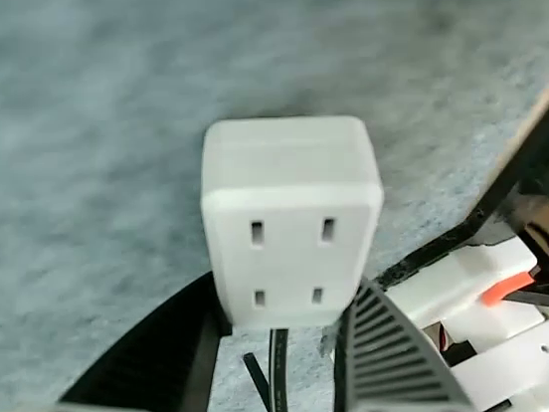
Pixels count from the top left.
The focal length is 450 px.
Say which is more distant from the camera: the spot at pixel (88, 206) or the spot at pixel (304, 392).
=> spot at pixel (304, 392)
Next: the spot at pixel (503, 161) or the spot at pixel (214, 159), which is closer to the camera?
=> spot at pixel (214, 159)
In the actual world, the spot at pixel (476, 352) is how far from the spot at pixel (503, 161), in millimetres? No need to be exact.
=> 106
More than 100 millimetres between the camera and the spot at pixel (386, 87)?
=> no
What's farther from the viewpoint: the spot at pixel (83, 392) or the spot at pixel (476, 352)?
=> spot at pixel (476, 352)
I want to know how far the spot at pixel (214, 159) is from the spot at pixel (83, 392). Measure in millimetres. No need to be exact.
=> 48
